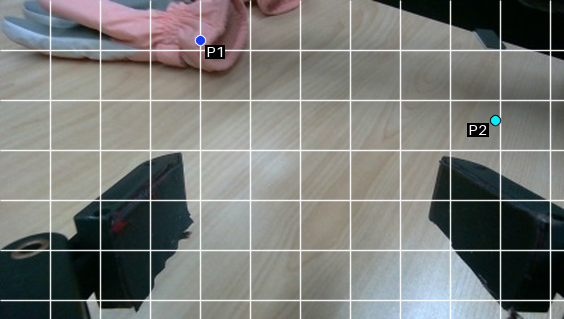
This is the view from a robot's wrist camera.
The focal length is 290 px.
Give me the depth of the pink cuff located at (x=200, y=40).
23.5 centimeters, roughly.
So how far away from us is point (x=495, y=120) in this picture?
About 24.5 centimeters from the camera.
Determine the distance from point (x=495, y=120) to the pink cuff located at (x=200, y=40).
About 25.8 centimeters apart.
